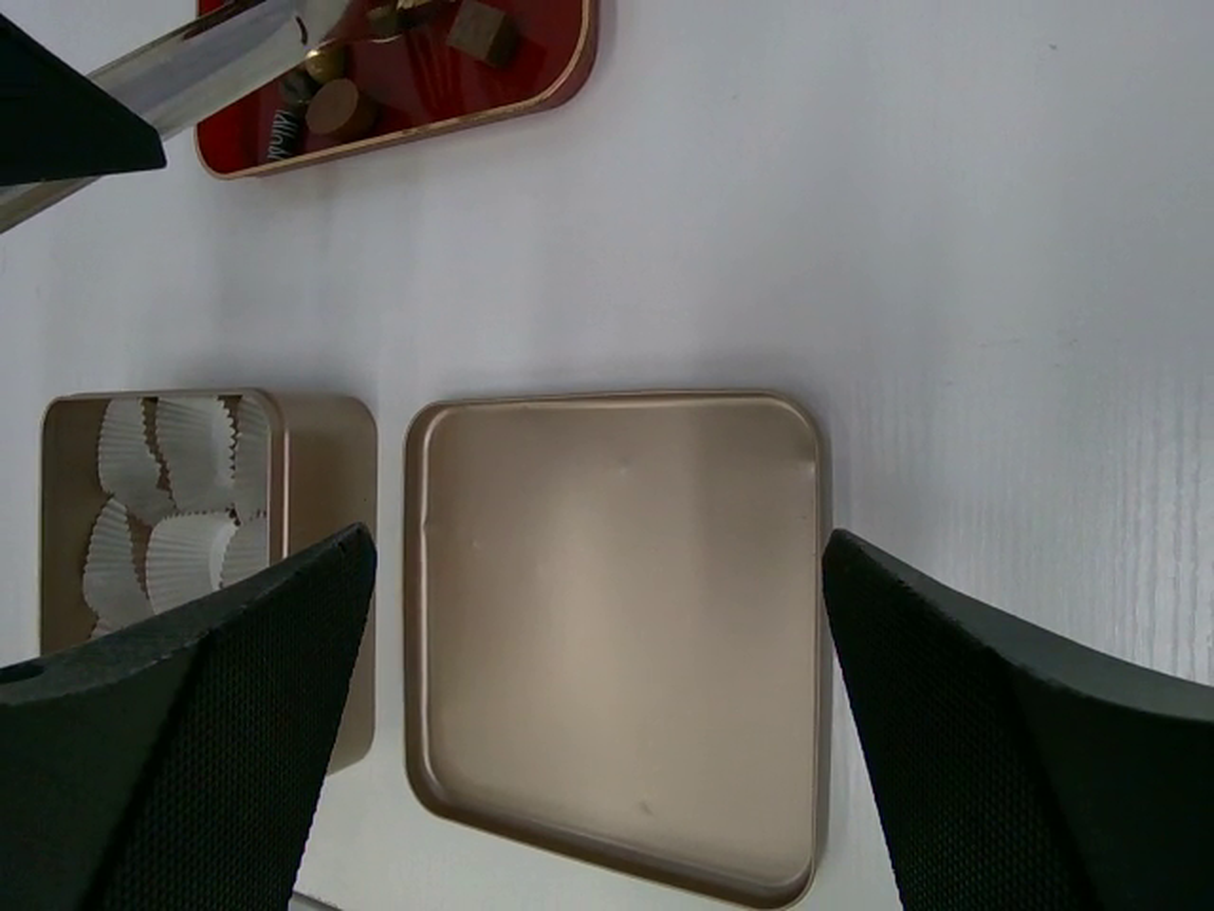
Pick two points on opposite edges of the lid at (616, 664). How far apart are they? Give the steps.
Actual size ≈ 19.1 cm
Edges: (616, 393), (616, 870)
Size in the image = 870 − 393 = 477 px
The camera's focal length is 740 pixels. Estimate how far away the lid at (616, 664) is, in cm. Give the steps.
Depth = focal length × actual size ÷ size in the image = 740 × 19.1 ÷ 477 = 29.6 cm
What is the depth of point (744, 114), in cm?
27.4
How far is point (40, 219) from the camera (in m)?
0.493
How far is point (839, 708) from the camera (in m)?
0.259
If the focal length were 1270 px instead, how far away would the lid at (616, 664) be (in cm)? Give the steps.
Depth = focal length × actual size ÷ size in the image = 1270 × 19.1 ÷ 477 = 50.9 cm
